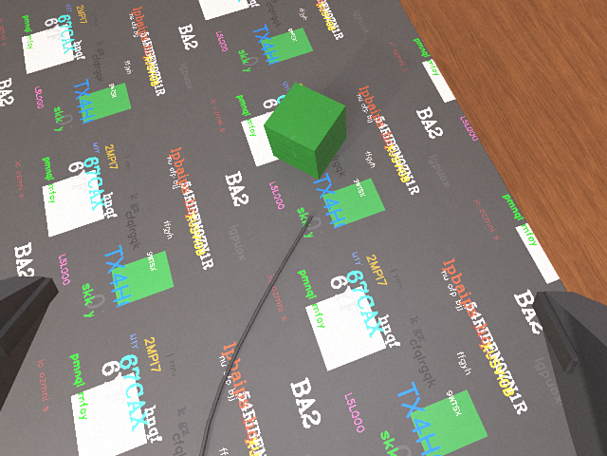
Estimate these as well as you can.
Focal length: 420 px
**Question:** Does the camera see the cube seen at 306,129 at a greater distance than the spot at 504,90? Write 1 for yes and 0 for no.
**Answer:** 0

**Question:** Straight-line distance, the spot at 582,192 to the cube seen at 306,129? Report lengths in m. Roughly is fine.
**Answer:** 1.03 meters

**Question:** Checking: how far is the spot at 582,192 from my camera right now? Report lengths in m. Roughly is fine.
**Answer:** 1.09 meters

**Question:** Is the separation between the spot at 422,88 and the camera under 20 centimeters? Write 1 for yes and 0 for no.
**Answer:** 0

